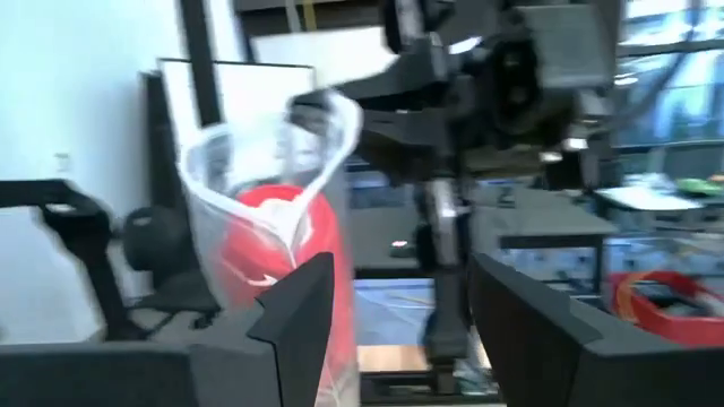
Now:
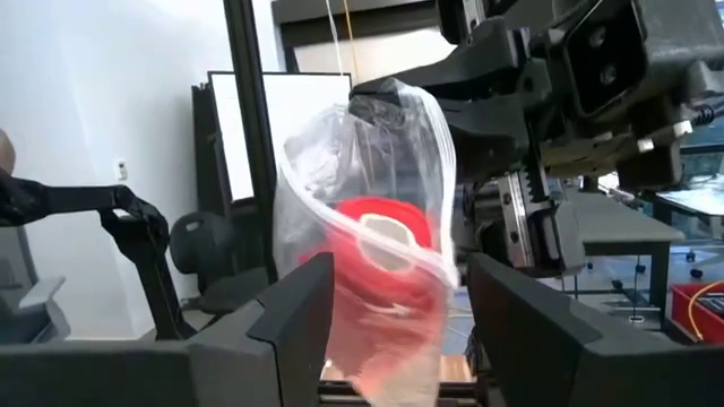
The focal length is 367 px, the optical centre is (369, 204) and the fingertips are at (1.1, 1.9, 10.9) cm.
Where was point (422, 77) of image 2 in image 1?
[361, 88]
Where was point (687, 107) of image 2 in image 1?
[575, 127]
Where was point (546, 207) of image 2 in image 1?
[469, 210]
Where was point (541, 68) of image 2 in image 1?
[466, 84]
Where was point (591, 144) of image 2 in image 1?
[510, 153]
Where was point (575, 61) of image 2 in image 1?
[496, 79]
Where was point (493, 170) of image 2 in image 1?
[423, 175]
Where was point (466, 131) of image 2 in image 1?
[396, 141]
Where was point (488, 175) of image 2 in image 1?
[419, 180]
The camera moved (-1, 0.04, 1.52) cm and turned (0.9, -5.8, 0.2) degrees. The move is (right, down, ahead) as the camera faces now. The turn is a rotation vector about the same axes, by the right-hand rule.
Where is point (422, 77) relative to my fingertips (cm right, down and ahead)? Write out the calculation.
Match in image 1: (361, 88)
Lens distortion: small
Without the rotation = (361, 88) rotated by (-0.9, 5.8, -0.2) degrees = (398, 94)
Shift in x = 398 - 422 = -24 px
Pixels from centre = 398 - 369 = 29 px
Depth = (focal length · move right - pixels from centre · move ahead) / shift = (367 · (-1) - 29 · 1.52) / (-24) = (-367 - 44.08) / (-24) = -411.08 / (-24) = 17.1 cm
Right of the camera = (x - centre x) · depth / focal length = (422 - 369) · 17.1 / 367 = 2.5 cm
Down from the camera = (y - centre y) · depth / focal length = (77 - 204) · 17.1 / 367 = -5.9 cm
Offset = (right, down, depth) - fingertips = (2.5, -5.9, 17.1) - (1.1, 1.9, 10.9) = (1.4, -7.8, 6.2) cm
Would the fingertips close on that exact spot? no
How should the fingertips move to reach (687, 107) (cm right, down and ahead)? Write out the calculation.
Match in image 1: (575, 127)
Lens distortion: small
Without the rotation = (575, 127) rotated by (-0.9, 5.8, -0.2) degrees = (626, 127)
Shift in x = 626 - 687 = -61 px
Pixels from centre = 626 - 369 = 257 px
Depth = (focal length · move right - pixels from centre · move ahead) / shift = (367 · (-1) - 257 · 1.52) / (-61) = (-367 - 390.64) / (-61) = -757.64 / (-61) = 12.4 cm
Right of the camera ≈ 10.9 cm
Down from the camera ≈ -3.3 cm
Offset = (right, down, depth) - fingertips = (10.9, -3.3, 12.4) - (1.1, 1.9, 10.9) = (9.8, -5.2, 1.5) cm
Would the fingertips close on that exact spot? no
